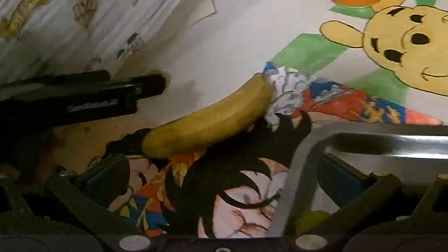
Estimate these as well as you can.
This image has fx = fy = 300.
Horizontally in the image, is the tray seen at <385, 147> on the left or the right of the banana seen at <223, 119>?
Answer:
right
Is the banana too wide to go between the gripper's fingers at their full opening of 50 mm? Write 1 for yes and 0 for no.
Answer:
0
